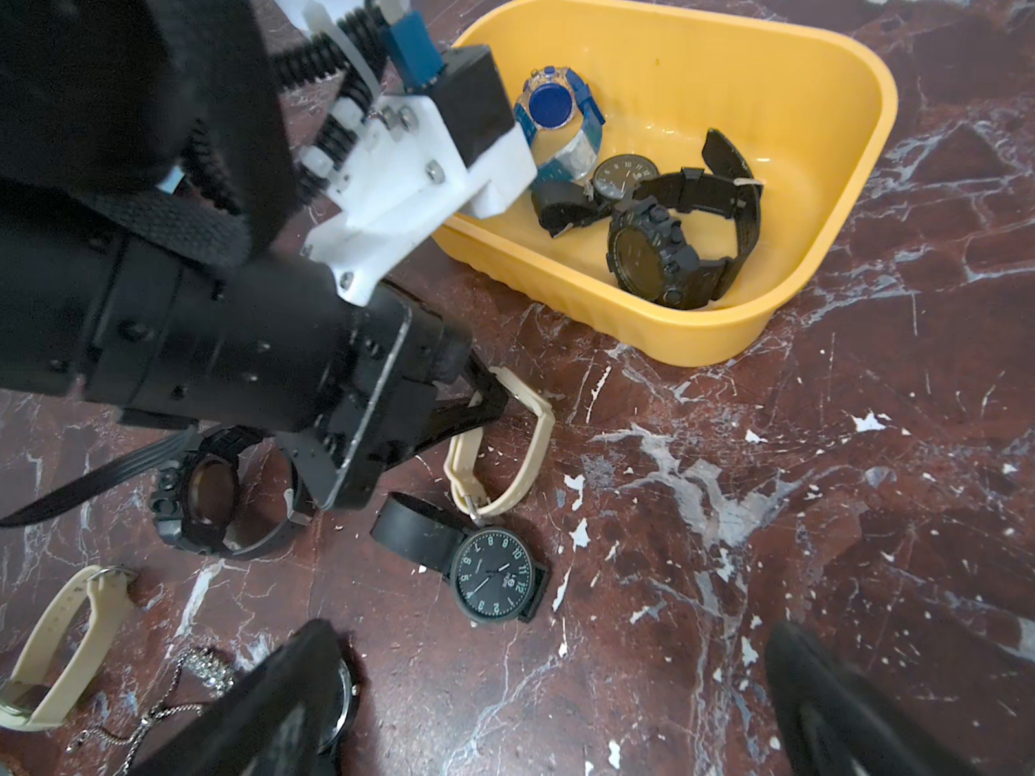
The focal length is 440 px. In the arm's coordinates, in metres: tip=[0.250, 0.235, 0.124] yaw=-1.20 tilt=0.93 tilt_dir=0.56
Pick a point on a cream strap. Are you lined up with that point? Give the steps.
Cream strap: at (499, 443)
Going straight down, the gripper lands at: (613, 625)
Error right in the picture ≈ -0.057 m
Error up in the picture ≈ 0.083 m
Picture right, in the arm's axes = (cos(yaw), sin(yaw)) = (cos(-1.20), sin(-1.20)) = (0.362, -0.932)
Picture up, in the arm's axes = (-sin(yaw), cos(yaw)) = (0.932, 0.362)
Move = error right × picture right + error up × picture up = -0.057 × (0.362, -0.932) + 0.083 × (0.932, 0.362) = (0.057, 0.083) m
Target = tip + move = (0.250, 0.235) + (0.057, 0.083) = (0.307, 0.318) m
Distance to move = √(0.057² + 0.083²) = 0.101 m
Lined up (within 0.02 m)? 0.101 ≥ 0.02, so no
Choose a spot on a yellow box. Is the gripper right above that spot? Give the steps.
Yellow box: at (882, 101)
Going straight down, the gripper lands at: (613, 625)
Error right in the picture ≈ 0.135 m
Error up in the picture ≈ 0.189 m
Picture right, in the arm's axes = (cos(yaw), sin(yaw)) = (cos(-1.20), sin(-1.20)) = (0.362, -0.932)
Picture up, in the arm's axes = (-sin(yaw), cos(yaw)) = (0.932, 0.362)
Move = error right × picture right + error up × picture up = 0.135 × (0.362, -0.932) + 0.189 × (0.932, 0.362) = (0.225, -0.057) m
Target = tip + move = (0.250, 0.235) + (0.225, -0.057) = (0.475, 0.178) m
Distance to move = √(0.225² + (-0.057)²) = 0.232 m
Lined up (within 0.02 m)? 0.232 ≥ 0.02, so no
